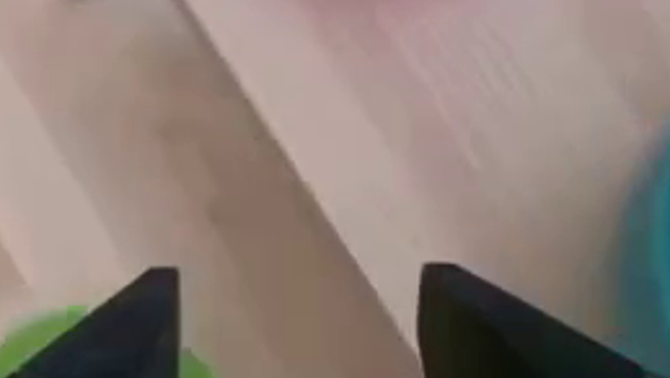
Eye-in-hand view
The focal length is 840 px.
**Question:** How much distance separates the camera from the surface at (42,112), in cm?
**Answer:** Roughly 40.5 cm from the viewpoint.

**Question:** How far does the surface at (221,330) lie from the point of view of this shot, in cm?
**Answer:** 40.1 cm, roughly.

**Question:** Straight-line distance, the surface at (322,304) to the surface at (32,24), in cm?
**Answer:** That's roughly 20.6 cm.

